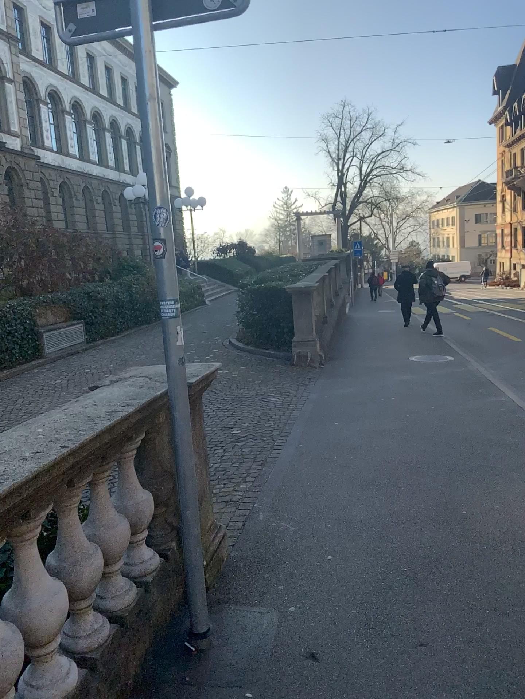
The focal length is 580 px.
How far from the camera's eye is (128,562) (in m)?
2.52

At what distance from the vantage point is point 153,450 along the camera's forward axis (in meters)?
2.85

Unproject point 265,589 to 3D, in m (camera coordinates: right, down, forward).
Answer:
(0.02, 1.19, 2.79)

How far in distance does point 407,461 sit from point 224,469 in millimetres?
1441

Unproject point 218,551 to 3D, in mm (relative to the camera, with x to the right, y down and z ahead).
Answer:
(-228, 1126, 3113)

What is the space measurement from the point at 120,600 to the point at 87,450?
0.73 m

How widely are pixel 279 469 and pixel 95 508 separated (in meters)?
2.44

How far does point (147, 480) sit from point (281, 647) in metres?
0.99

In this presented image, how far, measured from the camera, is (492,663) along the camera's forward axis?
224cm

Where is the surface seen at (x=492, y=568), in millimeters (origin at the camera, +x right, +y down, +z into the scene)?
(1166, 1144, 2934)

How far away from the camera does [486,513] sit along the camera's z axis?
357 centimetres

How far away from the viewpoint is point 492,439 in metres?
4.97

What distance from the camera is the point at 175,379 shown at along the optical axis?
248 cm

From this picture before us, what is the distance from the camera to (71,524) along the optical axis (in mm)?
1910

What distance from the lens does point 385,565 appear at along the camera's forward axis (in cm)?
298

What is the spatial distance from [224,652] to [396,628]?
74 centimetres

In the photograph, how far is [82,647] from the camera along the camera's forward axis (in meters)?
1.99
